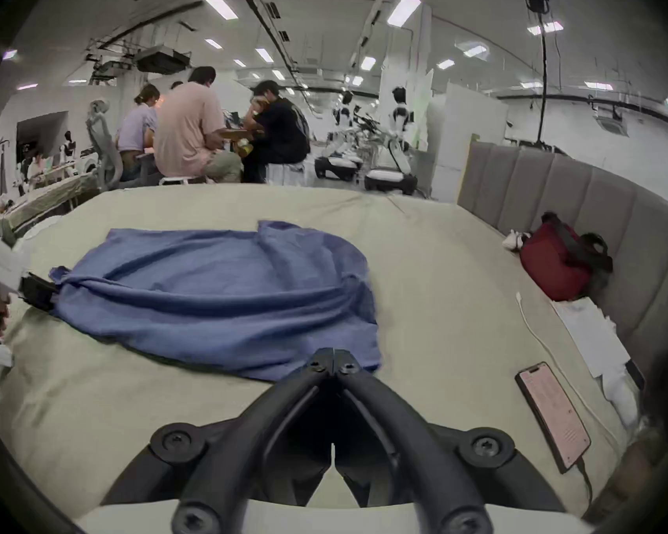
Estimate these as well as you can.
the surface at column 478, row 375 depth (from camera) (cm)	20
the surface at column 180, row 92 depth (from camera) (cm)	87
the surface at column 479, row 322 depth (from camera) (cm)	27
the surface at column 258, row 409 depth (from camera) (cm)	6
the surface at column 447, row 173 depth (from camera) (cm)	246
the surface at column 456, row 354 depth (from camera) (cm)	23
